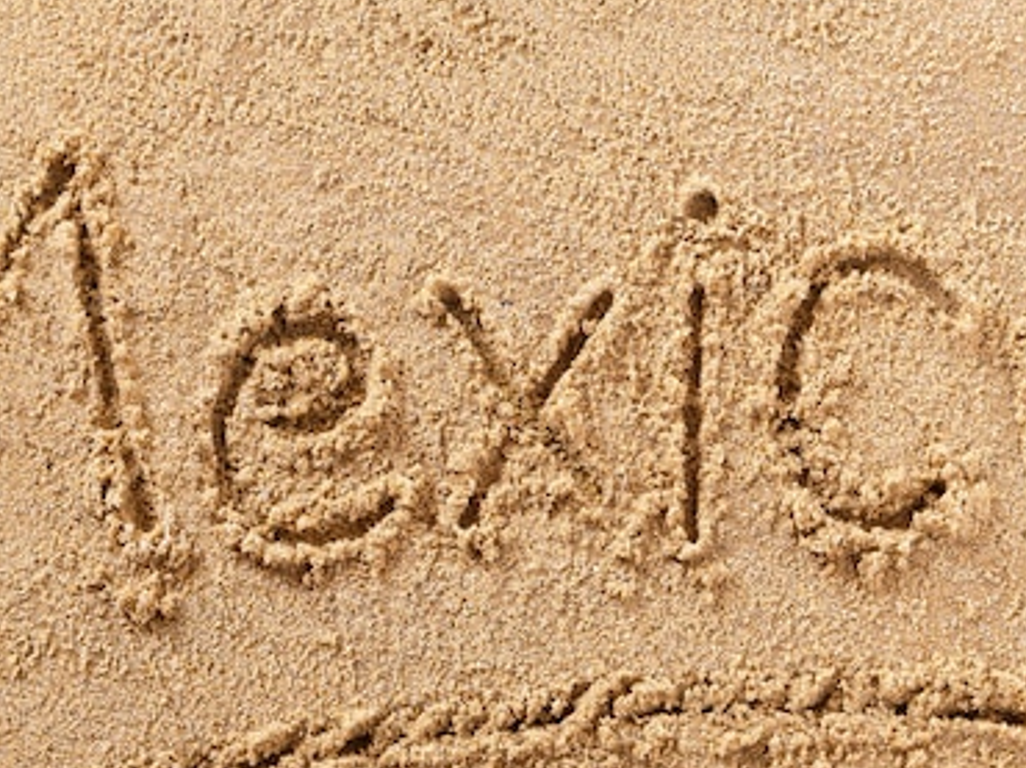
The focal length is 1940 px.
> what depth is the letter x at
~70.4 centimeters
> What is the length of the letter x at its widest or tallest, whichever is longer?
~9.4 centimeters
